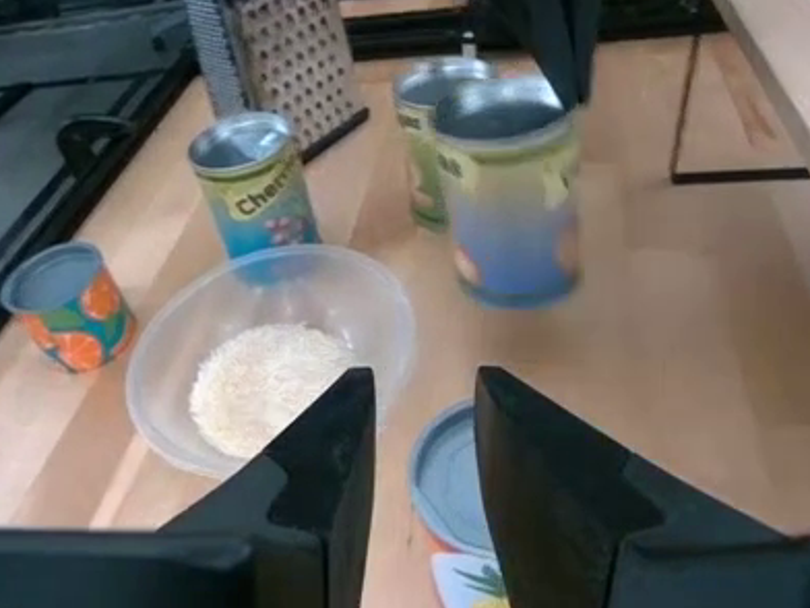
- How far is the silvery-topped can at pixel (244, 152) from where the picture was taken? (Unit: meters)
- Approx. 0.428 m.
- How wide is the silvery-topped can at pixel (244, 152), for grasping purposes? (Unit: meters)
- Approx. 0.063 m.
